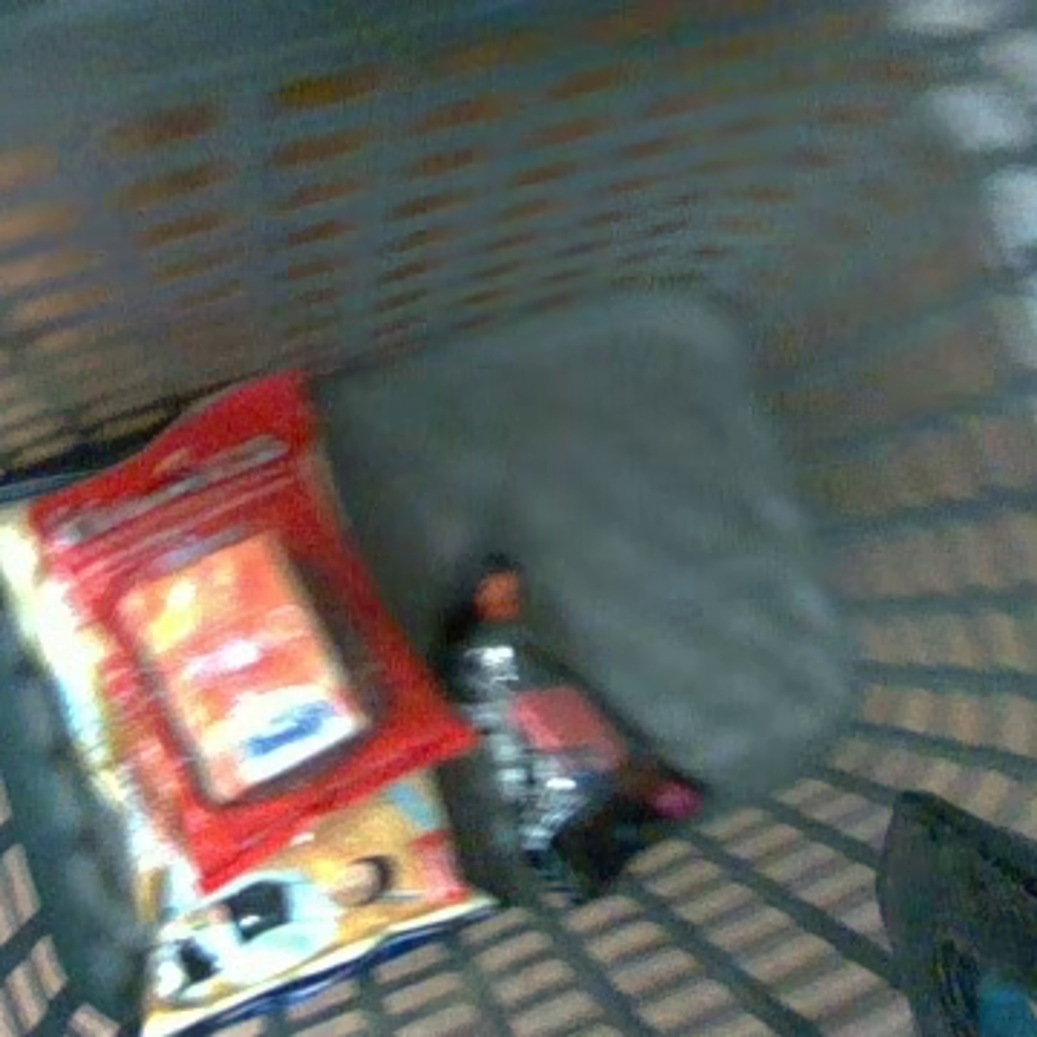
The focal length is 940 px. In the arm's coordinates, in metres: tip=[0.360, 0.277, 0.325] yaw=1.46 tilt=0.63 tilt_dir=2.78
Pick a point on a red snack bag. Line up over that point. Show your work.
Red snack bag: at (283, 710)
Going straight down, the gripper lands at: (300, 717)
Offset right in the picture ≈ -0.006 m
Offset up in the picture ≈ 0.003 m
Picture right, in the arm's axes = (cos(yaw), sin(yaw)) = (cos(1.46), sin(1.46)) = (0.111, 0.994)
Picture up, in the arm's axes = (-sin(yaw), cos(yaw)) = (-0.994, 0.111)
Move = offset right · picture right + offset up · picture up = -0.006 · (0.111, 0.994) + 0.003 · (-0.994, 0.111) = (-0.004, -0.006) m
New position = tip + move = (0.360, 0.277) + (-0.004, -0.006) = (0.356, 0.271) m
Distance to move = √((-0.004)² + (-0.006)²) = 0.007 m
Lined up to begin with (within 0.02 m)? 0.007 < 0.02, so yes
